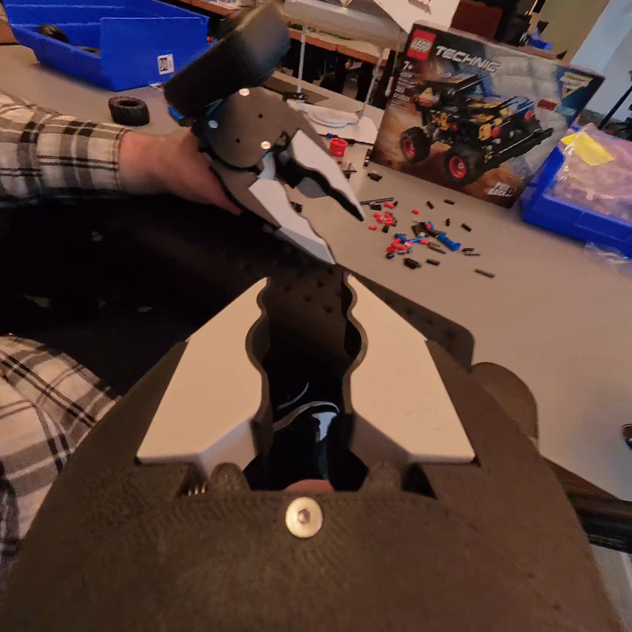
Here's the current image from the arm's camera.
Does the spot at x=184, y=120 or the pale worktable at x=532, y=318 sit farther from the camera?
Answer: The spot at x=184, y=120
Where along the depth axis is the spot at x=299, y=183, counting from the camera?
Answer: 29.9 cm
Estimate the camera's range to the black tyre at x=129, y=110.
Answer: 44.6 cm
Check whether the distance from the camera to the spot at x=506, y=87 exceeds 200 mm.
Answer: Yes
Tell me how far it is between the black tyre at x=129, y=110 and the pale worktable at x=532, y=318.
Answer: 62.6 cm
